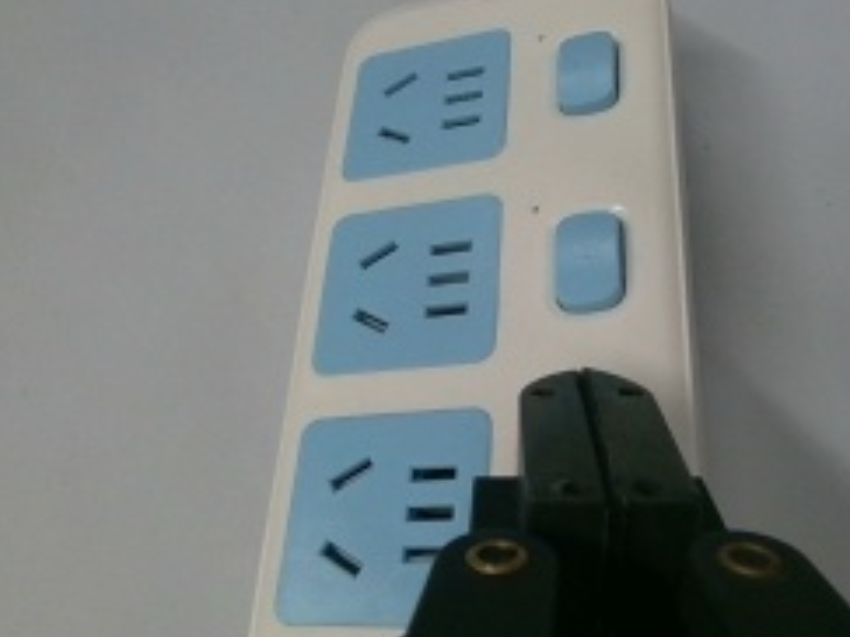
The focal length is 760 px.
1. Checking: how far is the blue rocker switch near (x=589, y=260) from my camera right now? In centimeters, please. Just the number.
12.6
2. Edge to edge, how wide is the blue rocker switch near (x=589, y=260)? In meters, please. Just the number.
0.012
